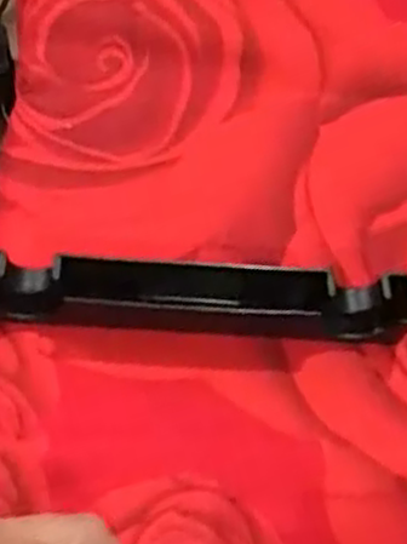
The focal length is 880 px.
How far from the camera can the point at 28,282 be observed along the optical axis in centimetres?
40.0

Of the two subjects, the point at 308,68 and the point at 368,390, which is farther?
the point at 308,68

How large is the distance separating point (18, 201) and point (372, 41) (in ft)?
0.727

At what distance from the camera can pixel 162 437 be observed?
1.269 feet

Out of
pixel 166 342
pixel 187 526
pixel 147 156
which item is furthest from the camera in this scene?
pixel 147 156

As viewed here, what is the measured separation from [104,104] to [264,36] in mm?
98

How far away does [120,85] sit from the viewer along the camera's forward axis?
477 millimetres

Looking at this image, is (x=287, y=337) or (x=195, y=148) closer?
(x=287, y=337)

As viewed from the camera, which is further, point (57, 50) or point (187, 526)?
point (57, 50)

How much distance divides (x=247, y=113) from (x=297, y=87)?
0.111 feet

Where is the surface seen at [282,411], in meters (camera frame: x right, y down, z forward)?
(0.035, 0.062, 0.400)

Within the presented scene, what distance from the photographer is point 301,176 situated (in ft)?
1.514

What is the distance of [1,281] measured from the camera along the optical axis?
38.9cm

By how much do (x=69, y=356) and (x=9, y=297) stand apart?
0.039m

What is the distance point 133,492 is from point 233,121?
0.677ft

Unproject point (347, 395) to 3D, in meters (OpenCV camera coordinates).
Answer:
(0.065, 0.056, 0.410)

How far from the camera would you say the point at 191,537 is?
0.368 meters

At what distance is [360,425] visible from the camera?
0.404 m

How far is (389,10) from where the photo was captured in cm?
51.1

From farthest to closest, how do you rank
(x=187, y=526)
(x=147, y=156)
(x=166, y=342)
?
1. (x=147, y=156)
2. (x=166, y=342)
3. (x=187, y=526)

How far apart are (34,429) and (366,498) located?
0.473 feet

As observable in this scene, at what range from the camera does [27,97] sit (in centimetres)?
46.6

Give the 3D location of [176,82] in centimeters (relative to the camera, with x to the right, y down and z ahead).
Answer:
(-1.5, -10.4, 47.7)
